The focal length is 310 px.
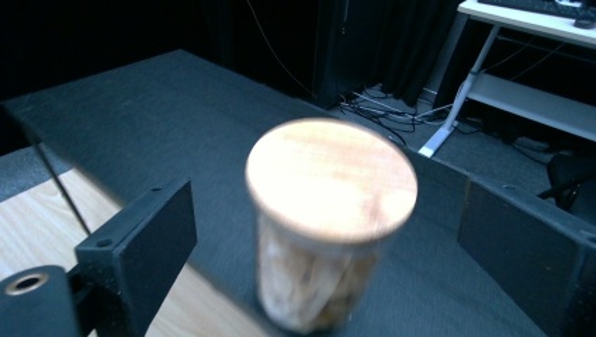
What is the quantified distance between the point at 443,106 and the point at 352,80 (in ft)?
1.963

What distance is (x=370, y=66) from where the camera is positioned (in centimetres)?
208.3

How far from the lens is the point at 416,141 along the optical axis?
5.766 feet

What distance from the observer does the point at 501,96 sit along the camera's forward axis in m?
1.595

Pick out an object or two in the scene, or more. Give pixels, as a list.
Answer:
- round wooden lid [333, 177]
- jar [326, 216]
- black bench [142, 118]

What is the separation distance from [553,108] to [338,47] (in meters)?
1.109

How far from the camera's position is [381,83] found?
2.194m

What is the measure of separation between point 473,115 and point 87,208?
7.010 ft

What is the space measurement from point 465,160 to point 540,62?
576 millimetres

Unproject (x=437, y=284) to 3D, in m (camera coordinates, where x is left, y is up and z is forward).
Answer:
(-0.125, -0.104, 0.272)

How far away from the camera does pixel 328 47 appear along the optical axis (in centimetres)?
156.1

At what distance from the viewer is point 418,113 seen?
1.995 meters

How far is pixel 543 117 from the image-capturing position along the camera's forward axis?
152.1 cm

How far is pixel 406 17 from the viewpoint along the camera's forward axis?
69.93 inches

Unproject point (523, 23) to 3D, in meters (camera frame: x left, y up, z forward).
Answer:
(-0.886, 0.569, 1.189)

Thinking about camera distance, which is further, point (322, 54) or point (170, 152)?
point (322, 54)

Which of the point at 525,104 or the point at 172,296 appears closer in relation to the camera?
the point at 172,296
